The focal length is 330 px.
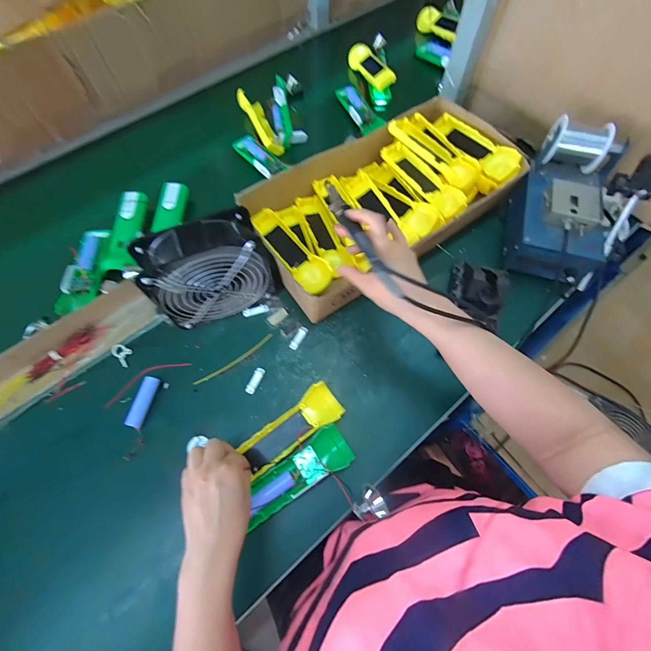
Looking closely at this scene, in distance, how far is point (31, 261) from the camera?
0.85 meters

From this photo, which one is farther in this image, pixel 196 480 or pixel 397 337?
pixel 397 337

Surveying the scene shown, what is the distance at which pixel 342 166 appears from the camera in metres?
0.58

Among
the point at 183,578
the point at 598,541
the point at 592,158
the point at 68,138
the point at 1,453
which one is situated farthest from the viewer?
the point at 68,138

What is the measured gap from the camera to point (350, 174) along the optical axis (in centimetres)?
58.8

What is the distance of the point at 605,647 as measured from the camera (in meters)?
0.17

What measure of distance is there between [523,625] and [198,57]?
41.51 inches

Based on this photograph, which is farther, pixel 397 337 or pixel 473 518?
pixel 397 337

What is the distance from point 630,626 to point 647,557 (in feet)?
0.19

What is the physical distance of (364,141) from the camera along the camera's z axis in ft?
1.88

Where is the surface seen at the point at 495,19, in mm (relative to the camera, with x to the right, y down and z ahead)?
(291, -523, 560)

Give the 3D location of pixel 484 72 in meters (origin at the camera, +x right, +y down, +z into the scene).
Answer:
(0.305, -0.483, 0.627)

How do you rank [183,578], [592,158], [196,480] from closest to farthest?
[183,578], [196,480], [592,158]

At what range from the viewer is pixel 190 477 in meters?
0.34

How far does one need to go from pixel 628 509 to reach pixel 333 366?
320mm

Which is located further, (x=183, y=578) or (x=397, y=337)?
(x=397, y=337)

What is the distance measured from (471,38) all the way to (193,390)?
0.75 metres

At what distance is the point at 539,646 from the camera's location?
0.571 feet

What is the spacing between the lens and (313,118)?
1070 millimetres

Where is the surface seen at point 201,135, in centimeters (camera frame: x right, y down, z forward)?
(-39.2, -60.4, 103.9)

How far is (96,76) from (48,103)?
10.4cm

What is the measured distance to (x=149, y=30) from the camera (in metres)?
0.64

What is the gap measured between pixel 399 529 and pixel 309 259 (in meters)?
0.34
